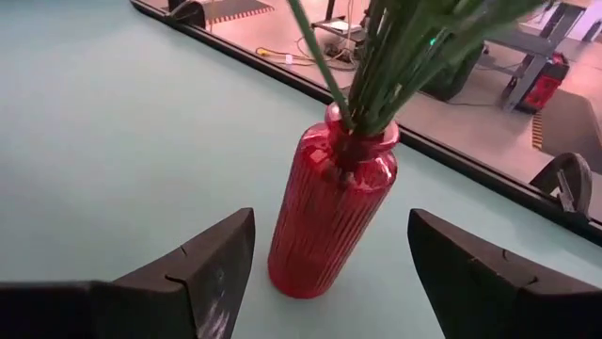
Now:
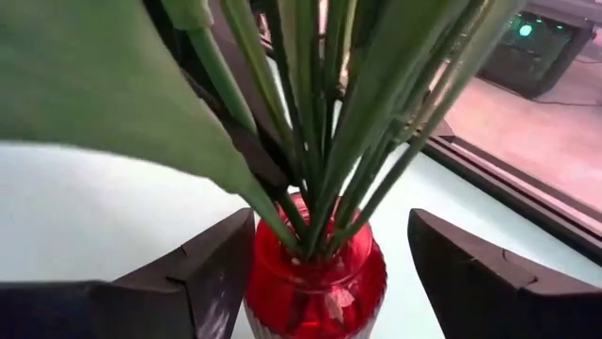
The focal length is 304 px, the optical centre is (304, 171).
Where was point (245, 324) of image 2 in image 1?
hidden
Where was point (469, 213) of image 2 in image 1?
[408, 167]
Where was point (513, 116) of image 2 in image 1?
[432, 116]
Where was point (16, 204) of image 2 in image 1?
out of view
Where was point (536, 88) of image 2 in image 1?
[448, 92]
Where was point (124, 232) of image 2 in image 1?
[107, 203]
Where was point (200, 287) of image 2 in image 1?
on the gripper
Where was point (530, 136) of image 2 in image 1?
[448, 132]
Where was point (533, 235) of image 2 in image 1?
[455, 179]
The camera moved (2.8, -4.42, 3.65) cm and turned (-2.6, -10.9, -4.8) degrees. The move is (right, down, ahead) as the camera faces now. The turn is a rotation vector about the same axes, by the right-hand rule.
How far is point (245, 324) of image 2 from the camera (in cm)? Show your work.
Match in image 1: hidden, so can't triangulate
Estimated depth ≈ 19.2 cm
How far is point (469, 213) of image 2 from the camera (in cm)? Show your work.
Match in image 1: (408, 167)
Lens distortion: small
Corrected for the turn = (408, 167) rotated by (2.6, 10.9, 4.8) degrees = (479, 164)
Disparity in y = 164 − 213 = -49 px
Pixels from centre = 164 − 171 = -7 px
Depth = (focal length × move down − pixels from centre × move ahead) / disparity = (304 × (-4.42) − (-7) × 3.65) / (-49) = (-1343.68 − (-25.55)) / (-49) = -1318.13 / (-49) = 26.9 cm
